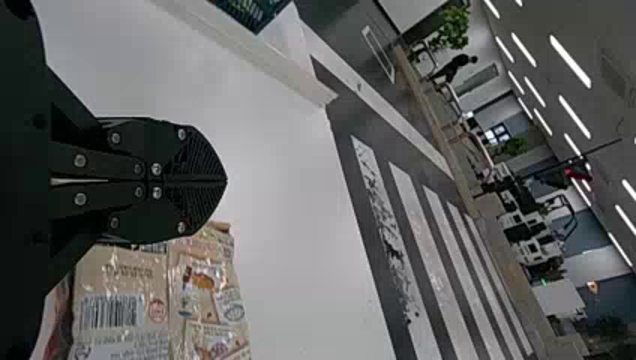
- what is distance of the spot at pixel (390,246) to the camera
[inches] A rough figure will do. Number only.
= 102
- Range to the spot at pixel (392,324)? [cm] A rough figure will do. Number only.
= 206
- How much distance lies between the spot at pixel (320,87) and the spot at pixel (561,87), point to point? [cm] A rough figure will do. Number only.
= 863
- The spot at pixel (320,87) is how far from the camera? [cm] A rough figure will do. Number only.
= 73
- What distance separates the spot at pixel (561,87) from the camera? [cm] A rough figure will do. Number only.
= 724
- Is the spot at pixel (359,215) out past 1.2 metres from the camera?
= yep
